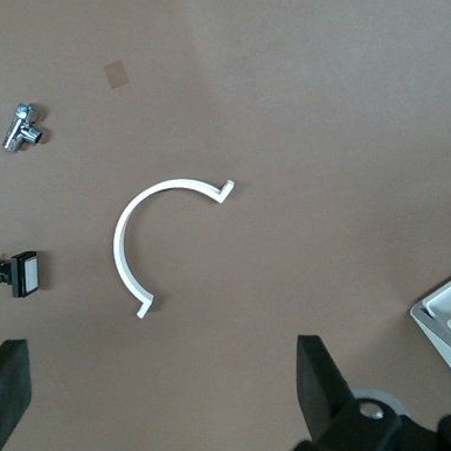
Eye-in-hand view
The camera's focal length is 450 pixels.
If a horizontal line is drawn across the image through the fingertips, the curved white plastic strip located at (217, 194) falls above it.
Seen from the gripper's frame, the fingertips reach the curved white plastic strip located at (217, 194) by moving 3.8 centimeters right, 0.7 centimeters up and 37.4 centimeters forward.
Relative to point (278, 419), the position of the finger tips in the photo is higher.
